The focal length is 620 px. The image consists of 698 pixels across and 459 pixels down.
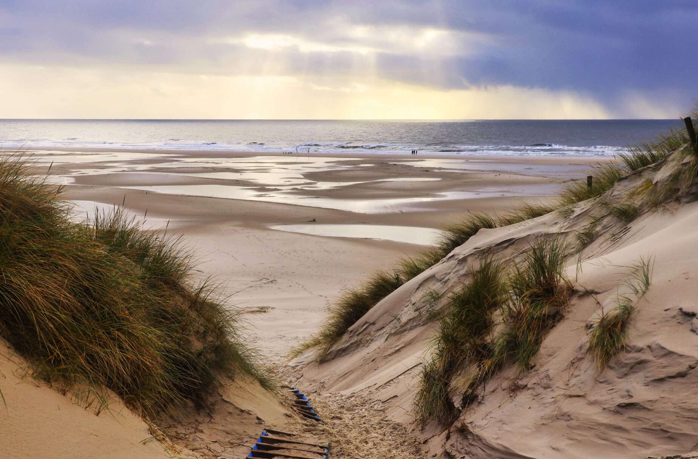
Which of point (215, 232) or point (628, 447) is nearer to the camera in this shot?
point (628, 447)

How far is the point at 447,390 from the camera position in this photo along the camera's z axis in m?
5.03

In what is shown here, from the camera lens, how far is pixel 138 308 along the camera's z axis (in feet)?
14.9

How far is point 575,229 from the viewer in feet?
24.3

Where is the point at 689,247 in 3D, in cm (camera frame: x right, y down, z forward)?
(263, 14, 478)

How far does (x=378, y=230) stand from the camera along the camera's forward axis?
19560 mm

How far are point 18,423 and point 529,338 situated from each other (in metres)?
3.46

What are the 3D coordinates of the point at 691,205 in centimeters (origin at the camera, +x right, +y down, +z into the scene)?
(328, -23, 593)

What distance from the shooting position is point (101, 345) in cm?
403

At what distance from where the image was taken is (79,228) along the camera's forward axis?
16.0 feet

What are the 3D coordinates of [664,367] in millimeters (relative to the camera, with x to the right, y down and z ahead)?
(1961, 858, 3826)

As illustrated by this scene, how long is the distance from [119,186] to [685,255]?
2922cm

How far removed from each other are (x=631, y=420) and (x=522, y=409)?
2.58ft

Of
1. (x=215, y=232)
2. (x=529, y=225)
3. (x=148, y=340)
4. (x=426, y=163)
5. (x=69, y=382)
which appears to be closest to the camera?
(x=69, y=382)

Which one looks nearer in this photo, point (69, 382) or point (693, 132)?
point (69, 382)

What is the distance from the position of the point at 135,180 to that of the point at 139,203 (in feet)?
31.8

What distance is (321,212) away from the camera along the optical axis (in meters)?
23.1

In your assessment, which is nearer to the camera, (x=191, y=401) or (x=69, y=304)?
(x=69, y=304)

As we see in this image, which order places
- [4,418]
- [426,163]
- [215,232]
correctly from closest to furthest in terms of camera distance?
[4,418] → [215,232] → [426,163]

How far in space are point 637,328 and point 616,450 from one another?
0.95 metres

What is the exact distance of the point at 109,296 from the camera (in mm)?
4235

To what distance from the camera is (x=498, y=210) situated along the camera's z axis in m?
21.7

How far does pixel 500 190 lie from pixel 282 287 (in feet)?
59.7
